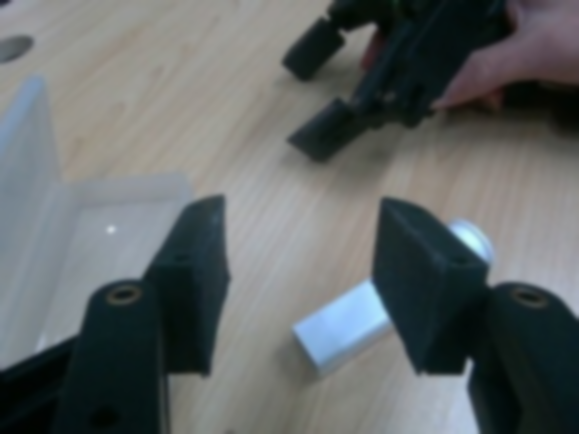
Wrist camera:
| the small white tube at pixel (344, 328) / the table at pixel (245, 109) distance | 172 mm |
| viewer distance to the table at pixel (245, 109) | 268 mm |
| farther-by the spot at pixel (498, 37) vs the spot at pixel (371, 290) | 42 mm |
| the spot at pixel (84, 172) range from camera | 241 mm |
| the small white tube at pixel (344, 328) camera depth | 154 mm |
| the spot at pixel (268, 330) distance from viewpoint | 175 mm |
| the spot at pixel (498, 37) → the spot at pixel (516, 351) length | 194 mm |
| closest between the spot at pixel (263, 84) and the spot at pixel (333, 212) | The spot at pixel (333, 212) |
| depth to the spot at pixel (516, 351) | 61 mm |
